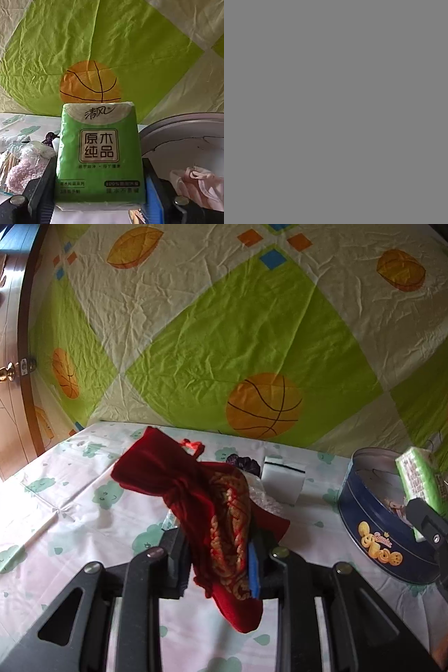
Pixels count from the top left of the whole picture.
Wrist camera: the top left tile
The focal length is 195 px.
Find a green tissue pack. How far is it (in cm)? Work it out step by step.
Position in the image: (99, 154)
Edge pixels: (58, 157), (141, 155)
Apparent span = sqrt((141 - 58)**2 + (157 - 155)**2) = 83 px
Real span ~ 4.7 cm
Distance from the camera = focal length * real span / apparent span = 195 * 4.7 / 83 = 11.0 cm
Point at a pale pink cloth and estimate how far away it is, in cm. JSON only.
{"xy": [197, 179], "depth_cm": 20.9}
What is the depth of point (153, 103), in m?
0.413
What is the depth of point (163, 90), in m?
0.388
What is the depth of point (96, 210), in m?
0.100
